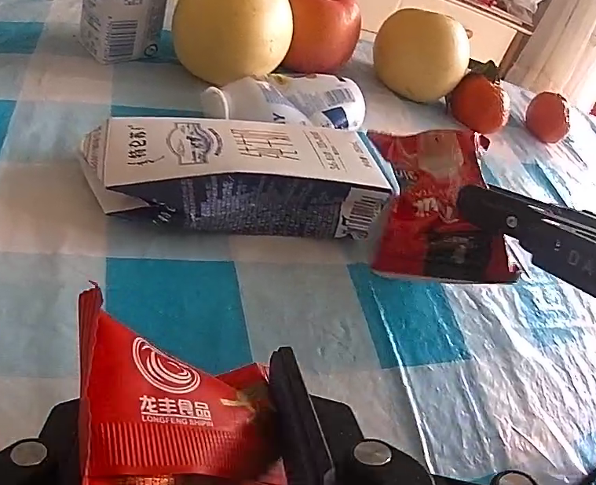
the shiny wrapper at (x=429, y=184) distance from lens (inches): 10
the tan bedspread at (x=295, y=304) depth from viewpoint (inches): tan bedspread not found
